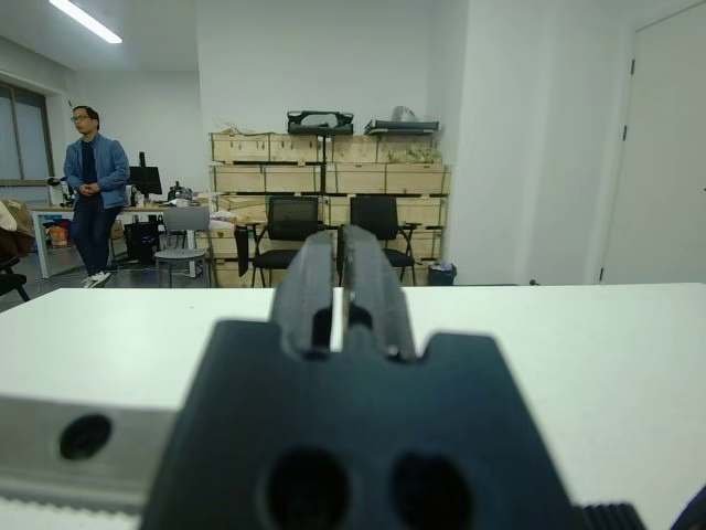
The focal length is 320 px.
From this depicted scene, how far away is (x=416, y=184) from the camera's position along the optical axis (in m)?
2.805

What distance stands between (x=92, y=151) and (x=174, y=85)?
246.0 cm

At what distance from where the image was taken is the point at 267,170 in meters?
2.894

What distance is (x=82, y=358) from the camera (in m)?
0.401

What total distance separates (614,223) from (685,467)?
2.776 m

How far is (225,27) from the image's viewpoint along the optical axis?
291.0 centimetres

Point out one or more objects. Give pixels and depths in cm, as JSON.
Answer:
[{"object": "person", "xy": [93, 192], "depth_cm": 262.3}]

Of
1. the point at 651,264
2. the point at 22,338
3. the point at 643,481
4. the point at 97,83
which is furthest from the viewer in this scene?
the point at 97,83

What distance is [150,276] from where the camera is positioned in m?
3.430

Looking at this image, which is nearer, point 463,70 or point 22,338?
point 22,338

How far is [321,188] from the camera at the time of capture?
114.56 inches

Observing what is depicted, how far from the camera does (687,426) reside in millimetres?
284

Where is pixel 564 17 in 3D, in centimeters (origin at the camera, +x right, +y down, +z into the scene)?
(165.6, -182.1, 229.9)

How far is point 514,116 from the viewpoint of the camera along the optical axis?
8.134 feet

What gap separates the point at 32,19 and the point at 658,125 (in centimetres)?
600.6

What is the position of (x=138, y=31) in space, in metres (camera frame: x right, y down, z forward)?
(-2.332, -2.771, 3.754)

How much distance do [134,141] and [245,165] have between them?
9.207 ft

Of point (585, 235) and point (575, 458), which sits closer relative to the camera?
point (575, 458)
